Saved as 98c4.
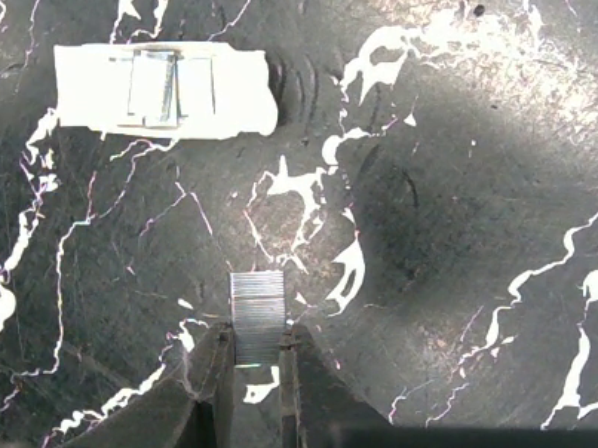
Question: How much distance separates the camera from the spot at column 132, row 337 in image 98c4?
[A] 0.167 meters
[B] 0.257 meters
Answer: [B]

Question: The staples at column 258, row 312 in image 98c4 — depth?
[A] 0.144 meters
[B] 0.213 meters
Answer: [A]

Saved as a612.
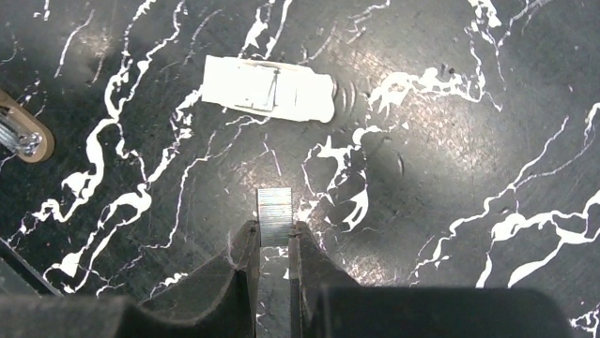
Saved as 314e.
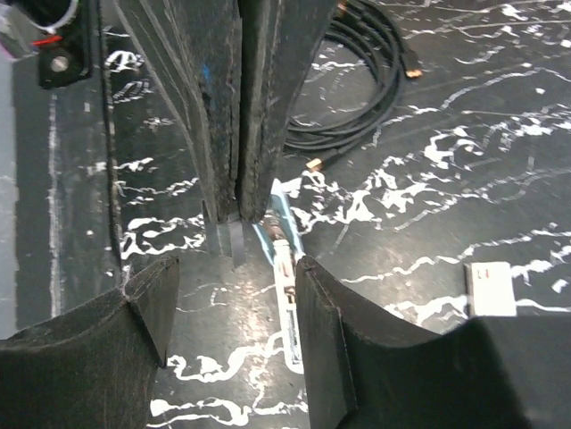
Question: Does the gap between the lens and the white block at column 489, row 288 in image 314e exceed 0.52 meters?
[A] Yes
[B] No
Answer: [B]

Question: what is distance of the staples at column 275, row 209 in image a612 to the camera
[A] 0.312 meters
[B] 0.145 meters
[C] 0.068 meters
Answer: [B]

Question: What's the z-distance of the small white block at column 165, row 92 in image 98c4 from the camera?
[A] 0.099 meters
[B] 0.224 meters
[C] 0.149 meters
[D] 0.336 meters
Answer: [B]

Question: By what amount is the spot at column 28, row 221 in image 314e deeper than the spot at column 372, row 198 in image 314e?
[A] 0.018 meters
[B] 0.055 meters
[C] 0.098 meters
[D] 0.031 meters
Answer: [B]

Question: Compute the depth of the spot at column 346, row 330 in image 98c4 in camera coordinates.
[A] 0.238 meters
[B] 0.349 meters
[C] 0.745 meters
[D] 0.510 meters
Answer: [A]

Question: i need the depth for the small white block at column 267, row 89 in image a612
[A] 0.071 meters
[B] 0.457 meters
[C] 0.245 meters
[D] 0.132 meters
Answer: [C]

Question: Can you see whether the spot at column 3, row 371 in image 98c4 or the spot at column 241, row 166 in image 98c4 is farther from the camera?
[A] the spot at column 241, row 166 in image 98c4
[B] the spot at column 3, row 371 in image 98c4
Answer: [B]

